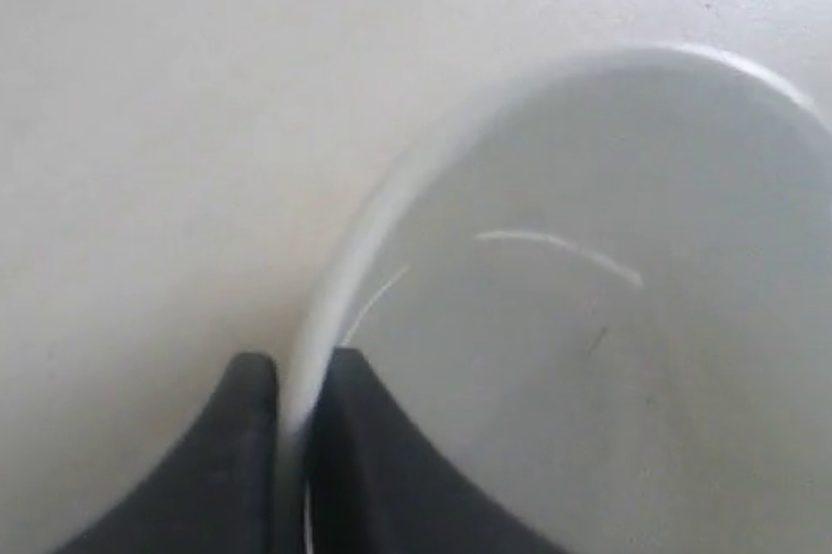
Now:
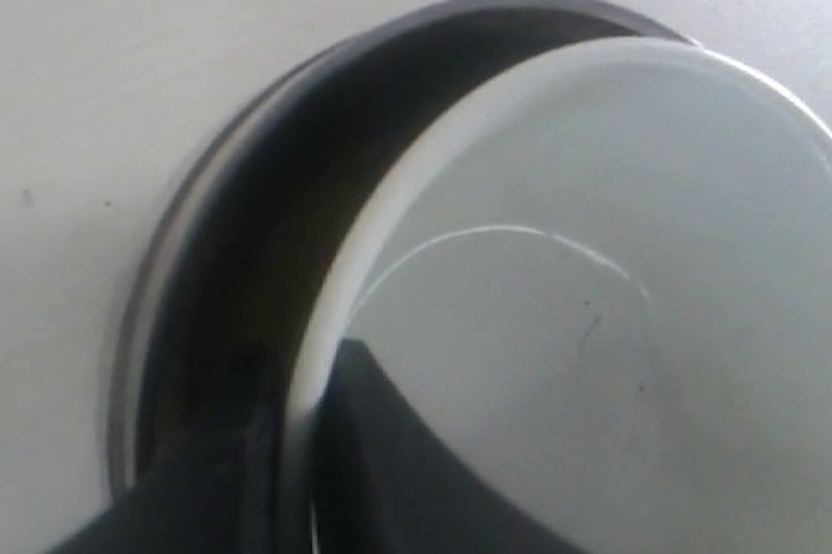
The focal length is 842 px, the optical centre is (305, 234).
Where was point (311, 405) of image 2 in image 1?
moved
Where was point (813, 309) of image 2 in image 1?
out of view
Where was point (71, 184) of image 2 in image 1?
out of view
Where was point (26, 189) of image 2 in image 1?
out of view
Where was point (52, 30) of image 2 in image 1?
out of view
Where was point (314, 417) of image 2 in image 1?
moved
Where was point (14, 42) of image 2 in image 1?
out of view
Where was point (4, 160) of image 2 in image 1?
out of view
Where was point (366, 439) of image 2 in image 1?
on the gripper
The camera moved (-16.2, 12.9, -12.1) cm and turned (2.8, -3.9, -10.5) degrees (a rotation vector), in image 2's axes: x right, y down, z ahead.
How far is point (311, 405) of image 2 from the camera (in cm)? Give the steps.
Match in image 1: it moved, so can't triangulate
Depth: about 11.4 cm
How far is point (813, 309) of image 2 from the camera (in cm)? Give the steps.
Match in image 1: out of view, so can't triangulate
Depth: about 17.9 cm
